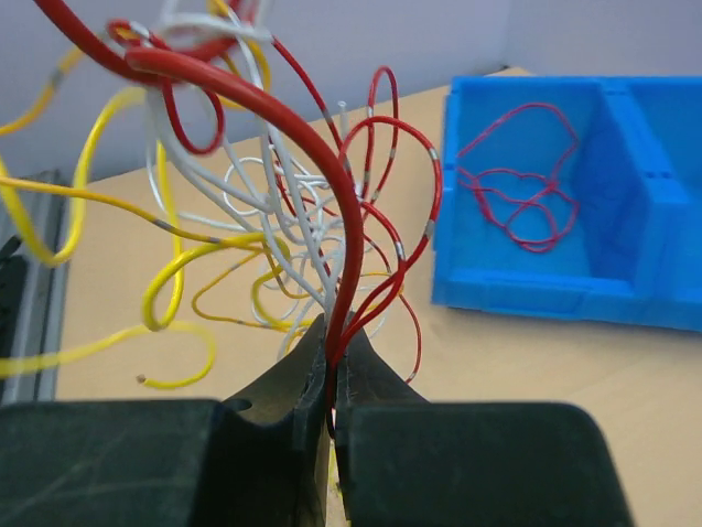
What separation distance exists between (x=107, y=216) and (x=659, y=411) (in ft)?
1.875

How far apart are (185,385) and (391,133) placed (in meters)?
0.412

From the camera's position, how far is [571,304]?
31.8 cm

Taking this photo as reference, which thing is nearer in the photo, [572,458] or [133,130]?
[572,458]

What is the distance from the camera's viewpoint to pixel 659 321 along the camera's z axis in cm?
31.1

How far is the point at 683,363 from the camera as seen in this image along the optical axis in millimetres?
317

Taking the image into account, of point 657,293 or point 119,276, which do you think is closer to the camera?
point 657,293

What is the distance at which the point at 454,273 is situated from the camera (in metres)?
0.327

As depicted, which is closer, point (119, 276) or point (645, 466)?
point (645, 466)

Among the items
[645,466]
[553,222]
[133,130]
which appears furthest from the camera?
[133,130]

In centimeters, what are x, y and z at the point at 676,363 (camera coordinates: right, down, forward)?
(24.2, 7.4, 31.8)

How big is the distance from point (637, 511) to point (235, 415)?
312mm

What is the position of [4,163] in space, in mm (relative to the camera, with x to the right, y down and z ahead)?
(-461, -133, 578)

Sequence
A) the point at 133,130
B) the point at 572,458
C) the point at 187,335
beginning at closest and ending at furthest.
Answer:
the point at 572,458, the point at 187,335, the point at 133,130

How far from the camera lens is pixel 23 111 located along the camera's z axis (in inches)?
21.62

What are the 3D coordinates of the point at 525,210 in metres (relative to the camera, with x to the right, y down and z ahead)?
(0.180, -0.055, 0.447)

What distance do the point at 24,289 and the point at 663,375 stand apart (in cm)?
56.5

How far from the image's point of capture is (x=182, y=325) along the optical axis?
386 mm

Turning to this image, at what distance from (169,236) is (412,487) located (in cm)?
49.6

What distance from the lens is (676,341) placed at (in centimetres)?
33.1

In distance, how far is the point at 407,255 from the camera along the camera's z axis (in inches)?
16.62

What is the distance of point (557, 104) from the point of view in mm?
430

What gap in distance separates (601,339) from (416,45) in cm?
54.3
